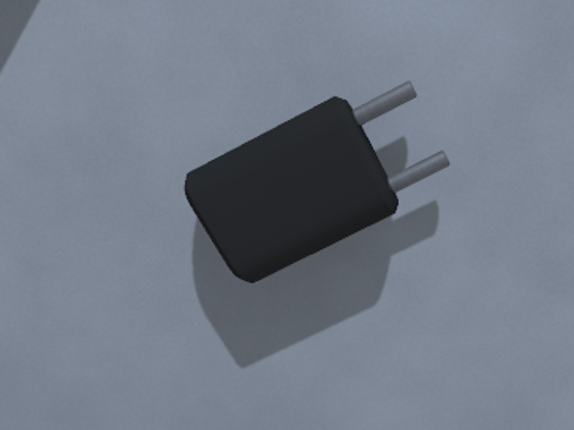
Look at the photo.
(1) Find the distance between the plug near (301, 187) and the camera. Use inches.
Solution: 5.8
(2) Pixel (49, 324) — depth in inches?
Solution: 7.4
(3) Say the depth of pixel (383, 418). Use inches.
Solution: 6.7
(4) Please compare pixel (552, 65) and pixel (342, 248) and say which is nearer to the camera.
Solution: pixel (552, 65)
(5) I need to know: is pixel (478, 3) over 4 inches from the camera? True or false?
Solution: true
(6) Compute the depth of pixel (394, 27) in camera coordinates. Use inches.
Solution: 5.9
(7) How far away from the viewer does pixel (195, 56) sit in inches?
Solution: 6.4
